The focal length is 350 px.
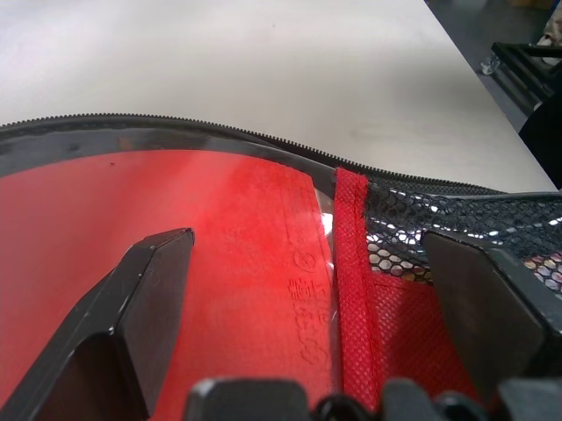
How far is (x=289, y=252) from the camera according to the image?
4.38 inches

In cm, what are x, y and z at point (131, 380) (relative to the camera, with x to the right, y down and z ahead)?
(-2.6, 3.0, 6.1)

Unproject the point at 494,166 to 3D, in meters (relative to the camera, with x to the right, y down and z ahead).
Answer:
(0.110, -0.022, 0.178)

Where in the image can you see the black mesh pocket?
(457, 228)

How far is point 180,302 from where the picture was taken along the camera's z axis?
0.299 feet

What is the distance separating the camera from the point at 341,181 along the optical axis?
0.128m

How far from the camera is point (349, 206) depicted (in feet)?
0.409

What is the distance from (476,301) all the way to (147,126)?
13.5 cm

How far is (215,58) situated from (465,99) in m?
0.158

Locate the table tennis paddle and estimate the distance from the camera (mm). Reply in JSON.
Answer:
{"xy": [219, 254], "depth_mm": 109}

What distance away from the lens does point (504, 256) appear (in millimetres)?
73

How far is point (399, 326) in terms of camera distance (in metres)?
0.098

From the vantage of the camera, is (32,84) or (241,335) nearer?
(241,335)

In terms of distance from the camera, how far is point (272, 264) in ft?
0.351

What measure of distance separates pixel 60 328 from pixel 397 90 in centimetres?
21.0

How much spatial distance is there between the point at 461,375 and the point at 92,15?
0.945ft

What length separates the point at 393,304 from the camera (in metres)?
0.102

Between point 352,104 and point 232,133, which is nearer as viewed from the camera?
point 232,133

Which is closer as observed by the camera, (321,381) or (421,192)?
(321,381)
